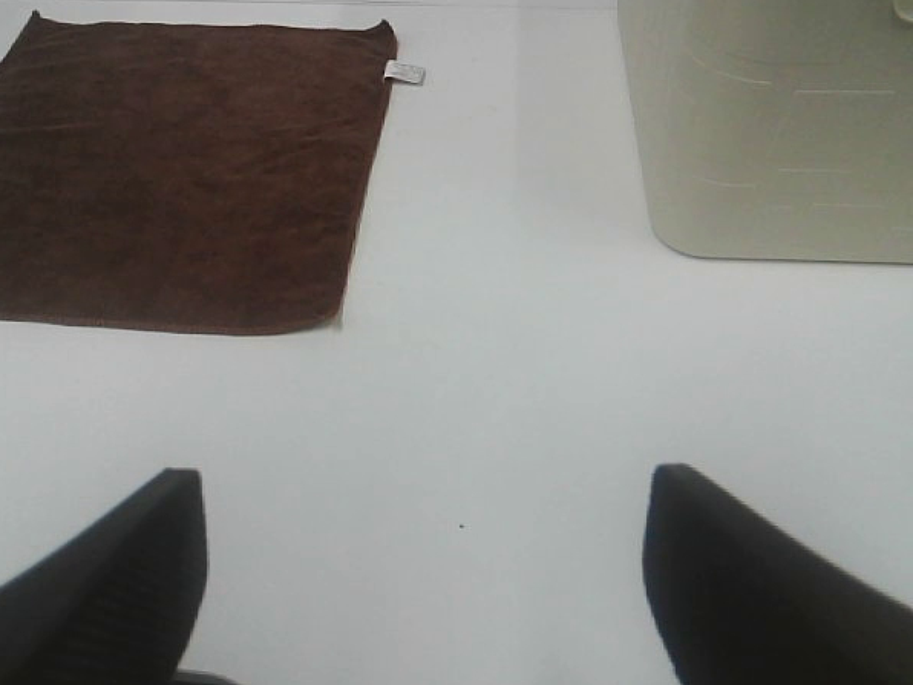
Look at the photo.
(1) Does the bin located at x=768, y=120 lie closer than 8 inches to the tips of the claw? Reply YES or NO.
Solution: NO
